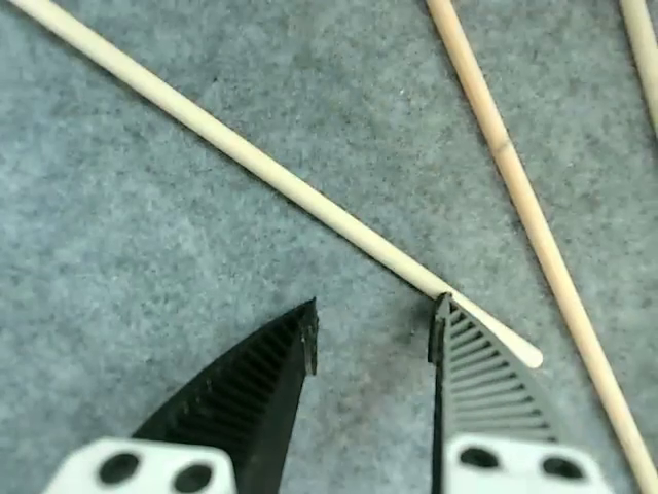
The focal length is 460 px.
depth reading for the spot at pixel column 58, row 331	12.9 centimetres.
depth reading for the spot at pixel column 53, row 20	11.7 centimetres.
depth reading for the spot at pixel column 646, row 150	13.6 centimetres.
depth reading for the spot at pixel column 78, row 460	7.3 centimetres.
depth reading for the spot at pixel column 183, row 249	13.0 centimetres.
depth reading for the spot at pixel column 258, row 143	12.7 centimetres.
